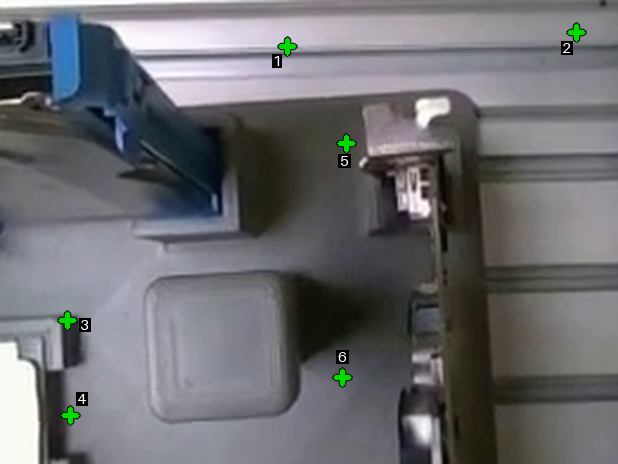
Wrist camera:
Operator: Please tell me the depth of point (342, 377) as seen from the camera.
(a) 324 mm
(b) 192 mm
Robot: a
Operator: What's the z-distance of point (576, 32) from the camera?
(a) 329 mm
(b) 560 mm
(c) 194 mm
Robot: a
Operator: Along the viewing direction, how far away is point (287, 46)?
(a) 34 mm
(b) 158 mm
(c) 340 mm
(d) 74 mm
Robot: c
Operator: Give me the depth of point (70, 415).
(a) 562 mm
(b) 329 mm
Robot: b
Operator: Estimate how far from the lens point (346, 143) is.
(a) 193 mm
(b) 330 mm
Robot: b
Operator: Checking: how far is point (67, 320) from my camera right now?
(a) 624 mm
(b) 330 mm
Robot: b
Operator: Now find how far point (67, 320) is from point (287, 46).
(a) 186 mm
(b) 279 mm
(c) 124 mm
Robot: c
